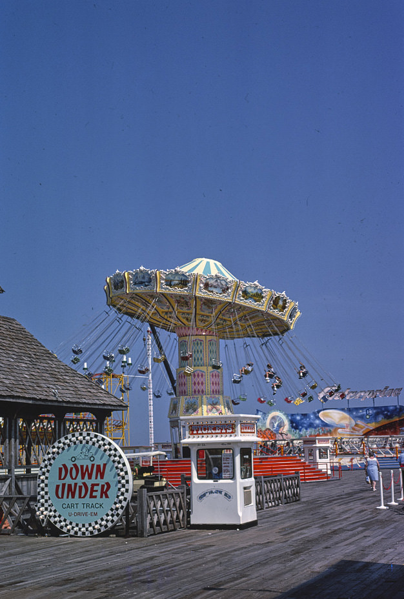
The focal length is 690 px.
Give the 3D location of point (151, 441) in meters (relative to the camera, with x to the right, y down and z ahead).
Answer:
(-4.12, 11.73, 56.53)

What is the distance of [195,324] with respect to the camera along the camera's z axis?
124 feet

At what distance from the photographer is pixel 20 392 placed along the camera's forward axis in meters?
17.7

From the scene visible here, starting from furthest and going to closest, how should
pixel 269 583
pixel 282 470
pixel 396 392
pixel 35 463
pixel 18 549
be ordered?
pixel 396 392 → pixel 282 470 → pixel 35 463 → pixel 18 549 → pixel 269 583

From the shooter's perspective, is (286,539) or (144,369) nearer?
(286,539)

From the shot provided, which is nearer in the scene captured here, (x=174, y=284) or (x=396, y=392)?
(x=174, y=284)

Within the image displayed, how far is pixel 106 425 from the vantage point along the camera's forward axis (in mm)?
46031

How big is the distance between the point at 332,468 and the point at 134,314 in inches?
570

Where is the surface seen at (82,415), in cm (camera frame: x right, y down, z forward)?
(-660, 642, 3803)

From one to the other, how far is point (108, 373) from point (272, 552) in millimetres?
22174

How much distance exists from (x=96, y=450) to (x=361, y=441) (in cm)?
5447

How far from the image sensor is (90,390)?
21.2 m

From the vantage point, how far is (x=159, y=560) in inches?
419

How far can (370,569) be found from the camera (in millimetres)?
9477

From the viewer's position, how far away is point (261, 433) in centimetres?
7488

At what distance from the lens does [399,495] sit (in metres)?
23.2

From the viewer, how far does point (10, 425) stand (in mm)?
18359

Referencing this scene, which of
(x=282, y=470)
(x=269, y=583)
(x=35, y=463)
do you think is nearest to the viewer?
(x=269, y=583)

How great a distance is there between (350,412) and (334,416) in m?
1.82

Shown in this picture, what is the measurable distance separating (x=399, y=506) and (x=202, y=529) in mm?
7347

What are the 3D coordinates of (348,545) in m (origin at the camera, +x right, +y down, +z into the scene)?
(2.54, 4.26, 11.91)

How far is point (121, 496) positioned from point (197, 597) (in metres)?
6.10

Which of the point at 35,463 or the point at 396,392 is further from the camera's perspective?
the point at 396,392
